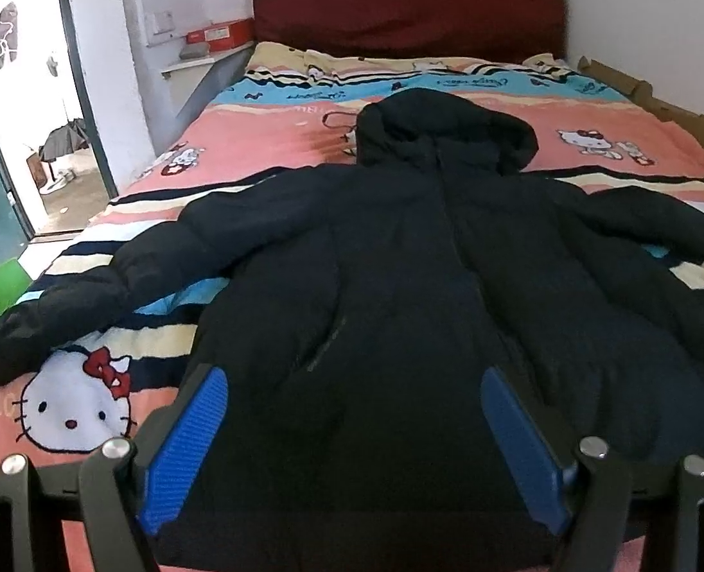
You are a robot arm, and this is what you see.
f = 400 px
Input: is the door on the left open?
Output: yes, it's open
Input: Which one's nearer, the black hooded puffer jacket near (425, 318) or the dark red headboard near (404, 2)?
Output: The black hooded puffer jacket
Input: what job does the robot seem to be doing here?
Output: probably folding a jacket
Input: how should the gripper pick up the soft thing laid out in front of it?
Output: pinch a fold of the cloth firmly and lift slowly, keeping clear of the zipper so it doesn't snag.
